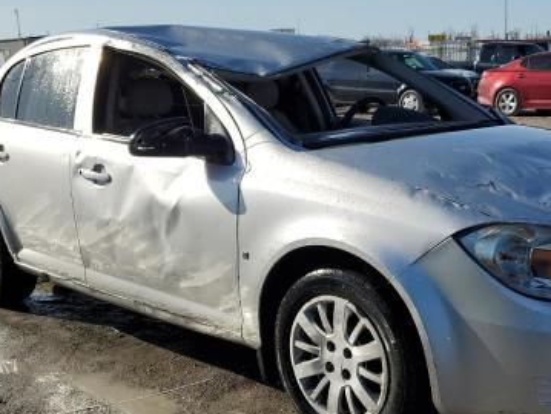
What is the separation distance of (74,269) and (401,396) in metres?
2.21

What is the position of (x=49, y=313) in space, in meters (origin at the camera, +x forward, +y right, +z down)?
(5.42, -1.43, 0.68)

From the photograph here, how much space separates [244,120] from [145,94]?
869 millimetres

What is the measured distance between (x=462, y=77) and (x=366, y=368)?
19.4m

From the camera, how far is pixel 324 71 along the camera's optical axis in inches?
186

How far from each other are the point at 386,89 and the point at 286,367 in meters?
2.64

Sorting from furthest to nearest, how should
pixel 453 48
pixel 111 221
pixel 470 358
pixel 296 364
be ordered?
pixel 453 48
pixel 111 221
pixel 296 364
pixel 470 358

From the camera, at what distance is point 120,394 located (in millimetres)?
4005

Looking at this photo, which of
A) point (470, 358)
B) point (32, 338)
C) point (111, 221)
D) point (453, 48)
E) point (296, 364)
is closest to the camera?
point (470, 358)

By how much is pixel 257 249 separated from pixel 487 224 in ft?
3.31

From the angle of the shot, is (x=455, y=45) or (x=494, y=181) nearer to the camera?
(x=494, y=181)

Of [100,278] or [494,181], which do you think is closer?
[494,181]

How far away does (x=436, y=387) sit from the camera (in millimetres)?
2859

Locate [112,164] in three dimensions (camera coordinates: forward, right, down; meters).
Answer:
(4.12, -0.78, -0.20)

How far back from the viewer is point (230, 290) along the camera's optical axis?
3.58 m

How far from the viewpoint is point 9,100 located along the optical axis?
17.1ft

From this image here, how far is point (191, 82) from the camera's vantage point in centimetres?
393

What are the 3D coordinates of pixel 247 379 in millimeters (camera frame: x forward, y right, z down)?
(4101, -136, 852)

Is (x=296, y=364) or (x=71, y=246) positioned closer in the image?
(x=296, y=364)

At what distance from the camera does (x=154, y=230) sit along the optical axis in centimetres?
389

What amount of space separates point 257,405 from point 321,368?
0.63m

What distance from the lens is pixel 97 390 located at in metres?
4.08

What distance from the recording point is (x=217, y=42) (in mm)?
4396
